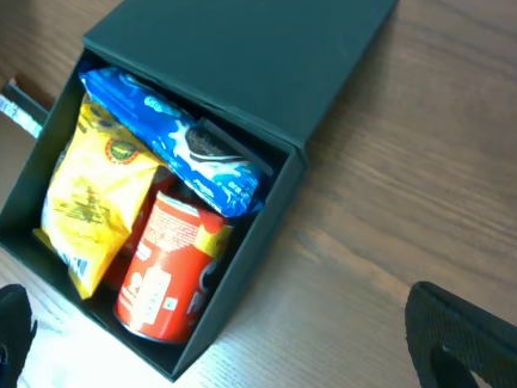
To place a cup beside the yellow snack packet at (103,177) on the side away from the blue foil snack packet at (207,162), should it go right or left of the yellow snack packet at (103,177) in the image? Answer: Left
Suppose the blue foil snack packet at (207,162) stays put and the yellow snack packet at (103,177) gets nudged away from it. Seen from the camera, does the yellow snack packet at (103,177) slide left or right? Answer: Left
